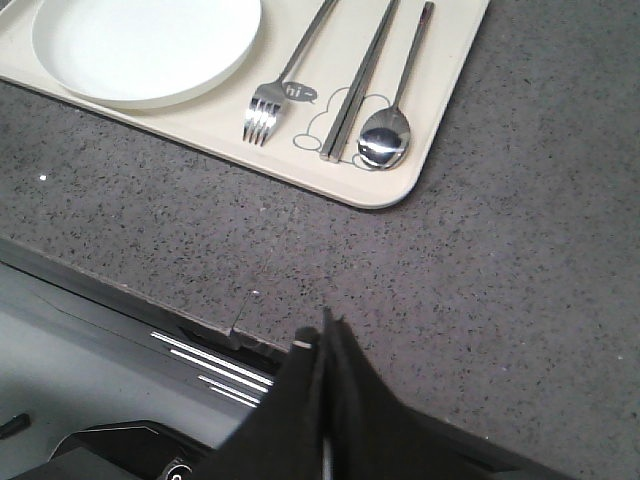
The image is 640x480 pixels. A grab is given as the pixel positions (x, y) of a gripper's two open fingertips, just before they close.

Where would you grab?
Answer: [[242, 101], [295, 118]]

